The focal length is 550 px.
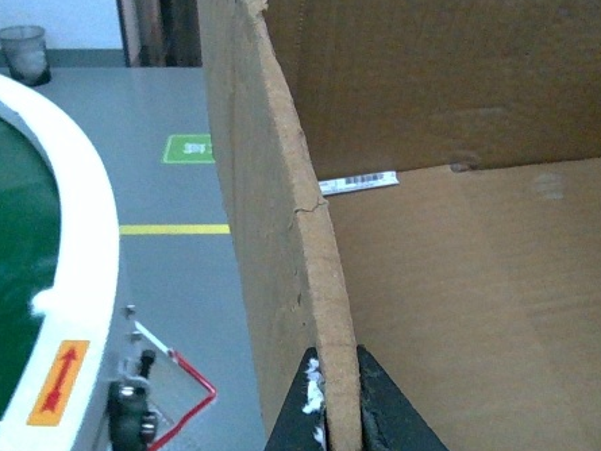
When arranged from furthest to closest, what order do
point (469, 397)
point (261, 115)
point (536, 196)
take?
point (536, 196)
point (469, 397)
point (261, 115)

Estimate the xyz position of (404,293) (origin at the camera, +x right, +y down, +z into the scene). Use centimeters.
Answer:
(6.0, 4.0, 31.8)

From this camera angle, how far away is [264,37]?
13.3 centimetres

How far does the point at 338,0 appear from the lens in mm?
261

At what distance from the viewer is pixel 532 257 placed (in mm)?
343

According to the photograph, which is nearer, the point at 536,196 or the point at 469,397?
the point at 469,397

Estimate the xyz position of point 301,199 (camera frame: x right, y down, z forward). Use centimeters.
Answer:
(0.0, -0.5, 10.0)

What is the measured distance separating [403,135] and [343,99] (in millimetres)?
55

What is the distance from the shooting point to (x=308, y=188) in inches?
4.02

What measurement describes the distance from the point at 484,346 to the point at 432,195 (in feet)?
0.363

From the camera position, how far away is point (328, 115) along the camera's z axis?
12.57 inches

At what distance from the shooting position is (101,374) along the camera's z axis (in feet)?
1.599

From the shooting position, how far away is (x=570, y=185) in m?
0.385

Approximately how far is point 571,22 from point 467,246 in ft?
0.448

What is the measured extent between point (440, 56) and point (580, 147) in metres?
0.155

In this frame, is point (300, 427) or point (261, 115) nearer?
point (300, 427)

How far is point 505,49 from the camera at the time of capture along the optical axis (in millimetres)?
304

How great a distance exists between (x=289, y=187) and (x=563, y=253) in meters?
0.298

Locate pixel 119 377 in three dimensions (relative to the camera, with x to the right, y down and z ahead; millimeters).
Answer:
(-182, 153, 540)

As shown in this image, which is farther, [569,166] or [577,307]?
[569,166]

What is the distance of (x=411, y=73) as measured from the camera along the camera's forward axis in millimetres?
306

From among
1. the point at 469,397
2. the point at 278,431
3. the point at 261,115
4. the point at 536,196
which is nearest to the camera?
the point at 278,431

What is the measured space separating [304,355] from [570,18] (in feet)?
0.928
